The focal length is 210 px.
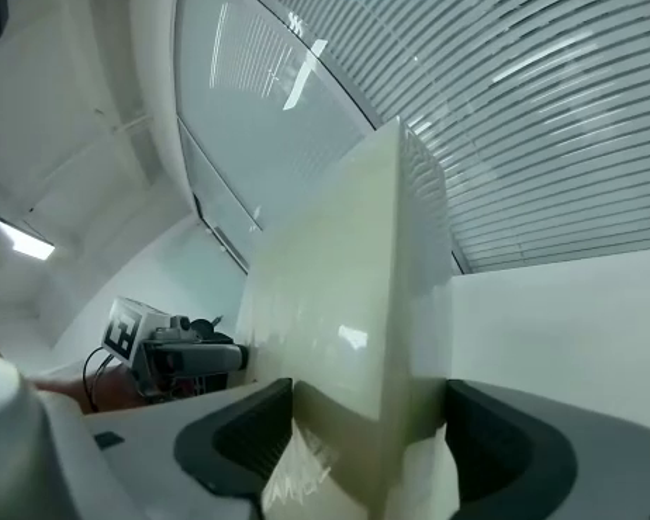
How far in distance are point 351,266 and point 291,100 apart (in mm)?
656

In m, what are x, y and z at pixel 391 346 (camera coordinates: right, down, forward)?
(0.025, 0.033, 0.074)

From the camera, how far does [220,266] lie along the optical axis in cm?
293.9

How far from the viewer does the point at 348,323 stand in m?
0.095

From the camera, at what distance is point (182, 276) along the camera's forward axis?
2729 mm

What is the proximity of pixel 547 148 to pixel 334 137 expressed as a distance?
489 millimetres

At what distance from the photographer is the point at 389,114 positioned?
1.304 feet

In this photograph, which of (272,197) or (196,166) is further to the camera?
(196,166)

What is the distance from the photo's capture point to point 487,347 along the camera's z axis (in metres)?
0.246

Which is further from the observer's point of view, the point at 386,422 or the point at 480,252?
the point at 480,252

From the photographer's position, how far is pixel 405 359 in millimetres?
73

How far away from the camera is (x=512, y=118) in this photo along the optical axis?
23.0cm

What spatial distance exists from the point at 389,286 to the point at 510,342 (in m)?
0.297

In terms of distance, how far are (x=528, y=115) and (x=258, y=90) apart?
2.478 feet

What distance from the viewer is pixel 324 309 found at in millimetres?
109

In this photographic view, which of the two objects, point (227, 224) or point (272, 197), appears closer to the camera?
point (272, 197)

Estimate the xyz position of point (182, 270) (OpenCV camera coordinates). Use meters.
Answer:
(-1.957, 0.126, 2.746)
